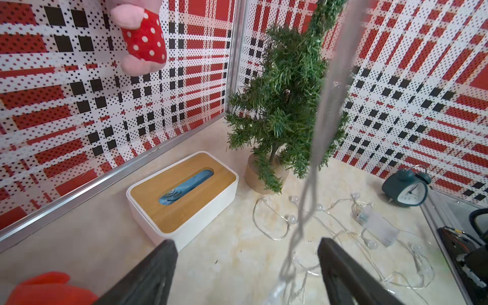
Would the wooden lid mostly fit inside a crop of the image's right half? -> no
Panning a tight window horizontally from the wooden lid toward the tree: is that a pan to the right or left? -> right
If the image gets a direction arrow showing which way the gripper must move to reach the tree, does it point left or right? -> right
